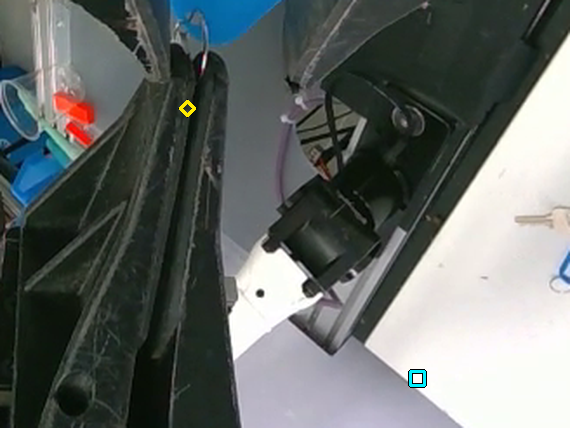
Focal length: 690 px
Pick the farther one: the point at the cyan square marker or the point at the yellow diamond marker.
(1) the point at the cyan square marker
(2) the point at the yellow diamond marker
1
